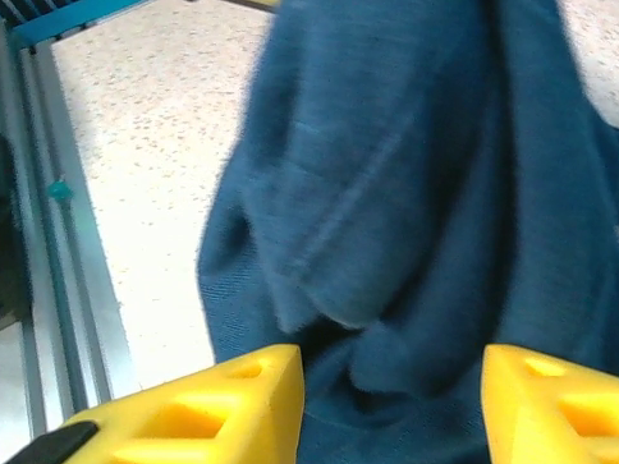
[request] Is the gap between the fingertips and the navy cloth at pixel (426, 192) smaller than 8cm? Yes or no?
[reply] yes
